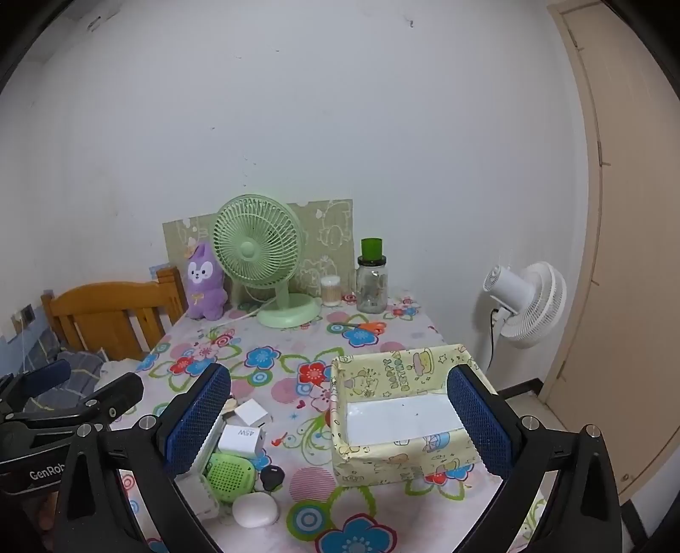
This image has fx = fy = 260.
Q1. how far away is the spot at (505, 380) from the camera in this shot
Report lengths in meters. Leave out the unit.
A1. 1.078

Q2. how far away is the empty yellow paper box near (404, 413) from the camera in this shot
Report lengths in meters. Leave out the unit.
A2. 0.350

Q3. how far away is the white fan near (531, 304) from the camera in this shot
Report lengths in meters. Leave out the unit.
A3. 0.619

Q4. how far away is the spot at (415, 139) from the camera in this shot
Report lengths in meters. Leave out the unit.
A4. 0.638

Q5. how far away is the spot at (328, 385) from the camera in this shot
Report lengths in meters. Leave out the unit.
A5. 0.432

